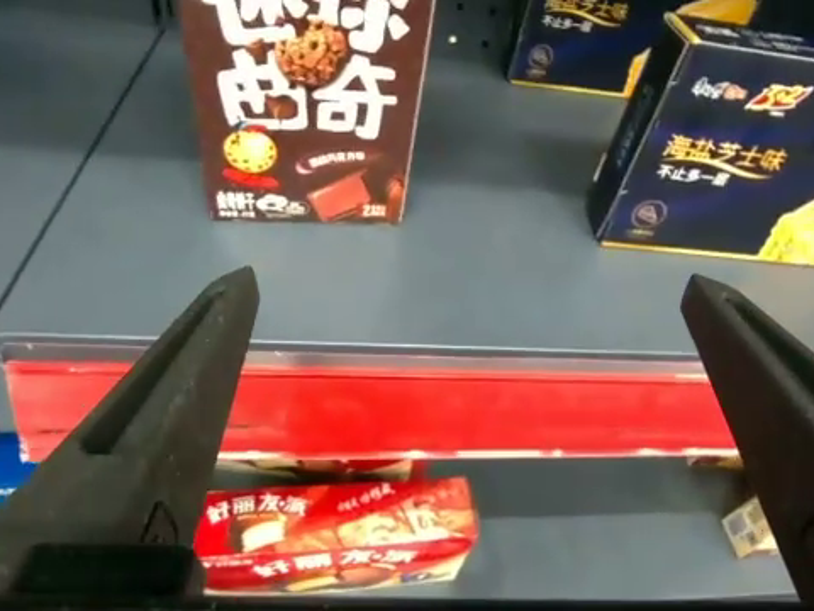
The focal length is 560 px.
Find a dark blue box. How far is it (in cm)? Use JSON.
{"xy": [786, 162], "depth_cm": 26.3}
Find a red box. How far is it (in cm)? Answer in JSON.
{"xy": [334, 526], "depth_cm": 47.6}
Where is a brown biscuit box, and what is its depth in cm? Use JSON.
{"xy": [307, 102], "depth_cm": 22.2}
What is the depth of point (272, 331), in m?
0.220
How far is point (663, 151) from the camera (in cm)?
25.6
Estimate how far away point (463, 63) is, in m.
0.426
